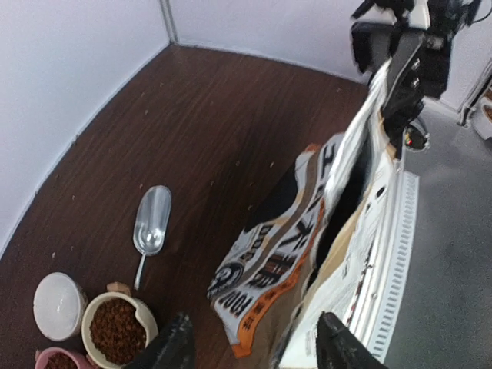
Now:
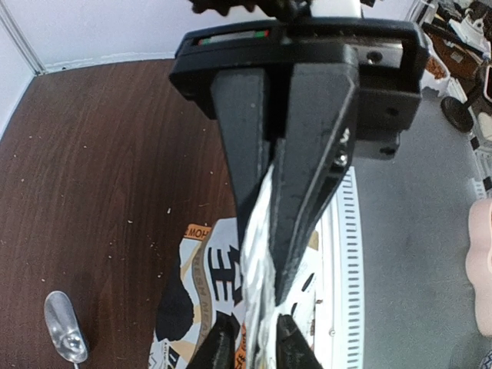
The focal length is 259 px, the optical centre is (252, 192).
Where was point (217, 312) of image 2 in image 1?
[319, 187]
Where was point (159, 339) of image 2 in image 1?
[248, 230]
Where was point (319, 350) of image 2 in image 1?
[360, 307]
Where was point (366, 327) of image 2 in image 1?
[403, 302]
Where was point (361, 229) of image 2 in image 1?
[415, 222]
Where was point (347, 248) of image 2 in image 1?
[401, 234]
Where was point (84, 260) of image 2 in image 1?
[187, 179]
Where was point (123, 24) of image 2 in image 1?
[259, 26]
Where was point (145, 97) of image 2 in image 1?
[269, 84]
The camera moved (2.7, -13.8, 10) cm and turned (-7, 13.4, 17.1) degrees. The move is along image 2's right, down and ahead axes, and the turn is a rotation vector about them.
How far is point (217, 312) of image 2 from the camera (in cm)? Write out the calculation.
Same point in image 1: (319, 187)
Lens distortion: too large to triangulate
Depth ≈ 17.4 cm
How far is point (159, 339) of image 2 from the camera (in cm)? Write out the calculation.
Same point in image 1: (248, 230)
Lens distortion: too large to triangulate
Depth ≈ 23.2 cm
